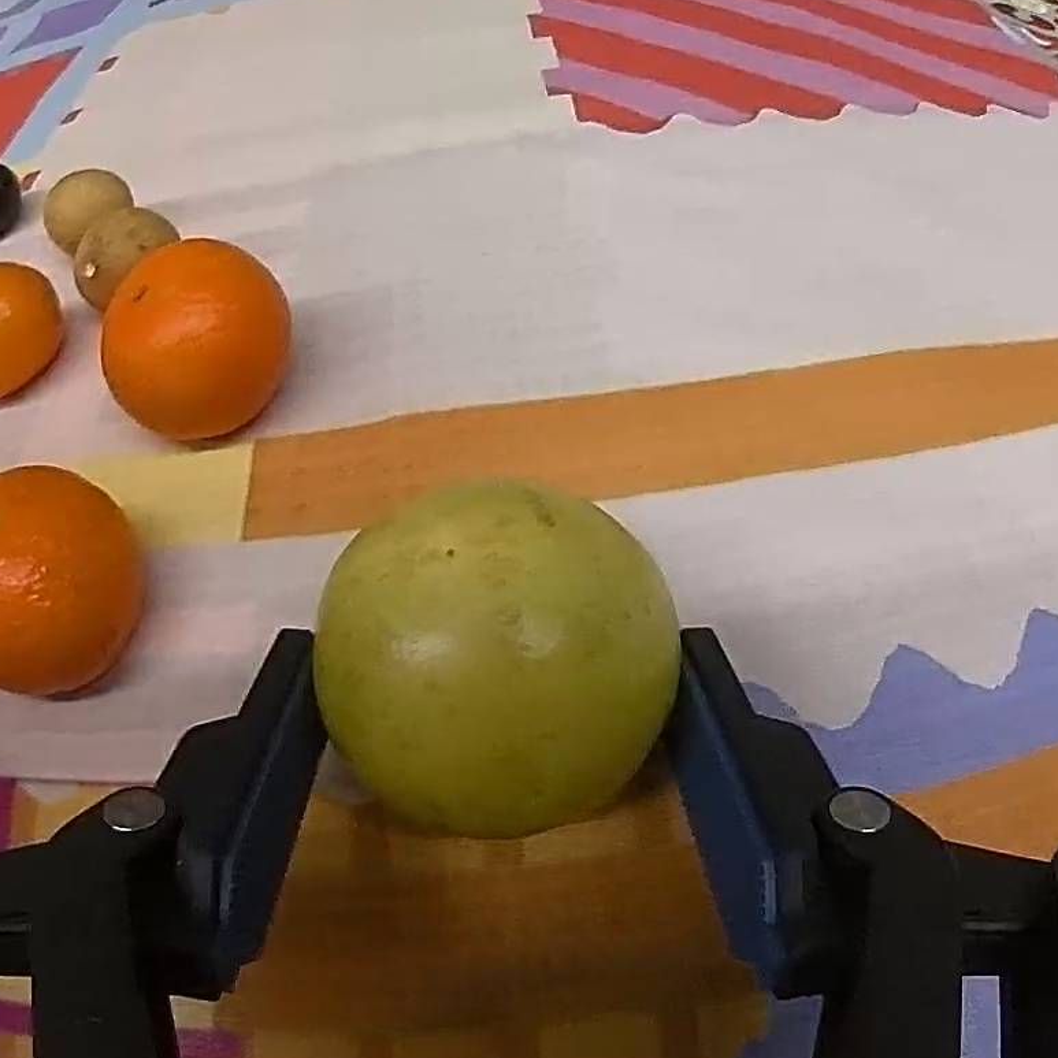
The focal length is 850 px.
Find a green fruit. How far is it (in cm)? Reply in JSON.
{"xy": [493, 631], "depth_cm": 9.2}
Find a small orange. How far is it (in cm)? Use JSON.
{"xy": [196, 329], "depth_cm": 14.8}
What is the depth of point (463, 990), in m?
0.098
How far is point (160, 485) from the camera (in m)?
0.162
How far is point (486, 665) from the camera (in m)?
0.091
